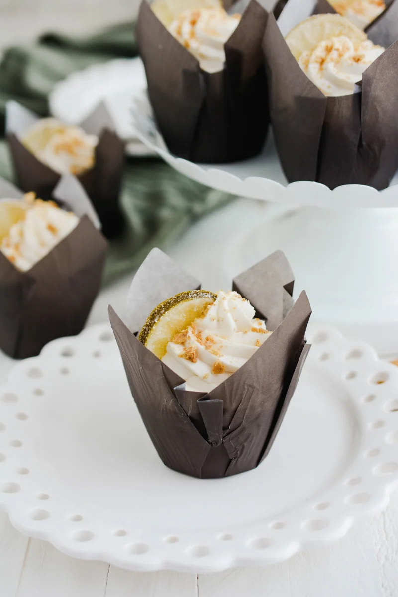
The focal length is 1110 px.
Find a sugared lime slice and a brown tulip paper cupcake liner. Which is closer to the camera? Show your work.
Sugared lime slice: pixel (321, 33), depth ≈ 58.5 cm
Brown tulip paper cupcake liner: pixel (236, 399), depth ≈ 47.6 cm
Compare the depths: 47.6 < 58.5
Closer to the camera: brown tulip paper cupcake liner
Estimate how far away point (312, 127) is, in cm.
57.3
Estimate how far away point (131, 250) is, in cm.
72.1
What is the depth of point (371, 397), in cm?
53.5
